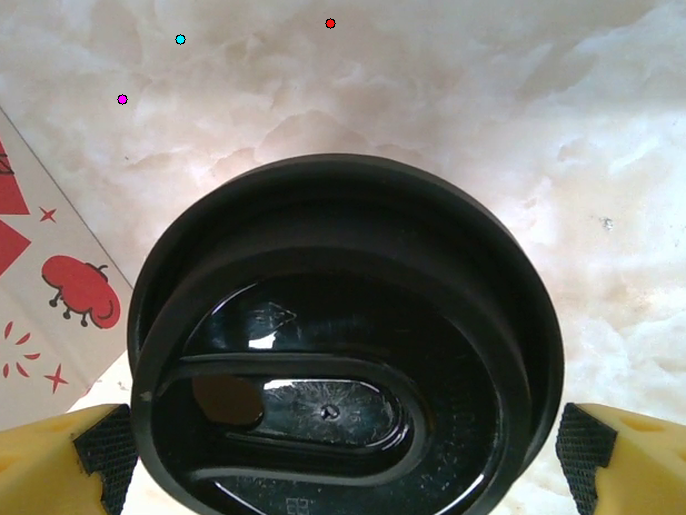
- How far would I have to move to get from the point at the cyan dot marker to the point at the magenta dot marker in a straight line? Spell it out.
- Four centimetres
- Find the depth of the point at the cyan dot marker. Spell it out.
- Seventeen centimetres
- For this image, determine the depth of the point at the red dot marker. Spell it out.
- Sixteen centimetres
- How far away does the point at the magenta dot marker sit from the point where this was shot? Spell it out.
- Eighteen centimetres
